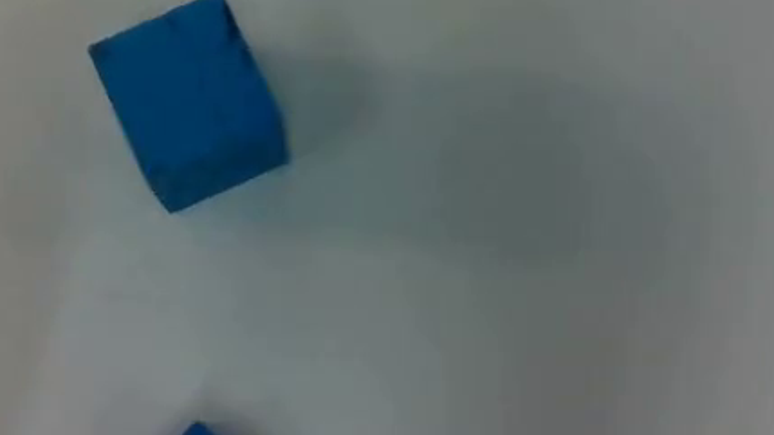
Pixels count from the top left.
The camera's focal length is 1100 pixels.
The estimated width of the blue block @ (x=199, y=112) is 4.7cm.
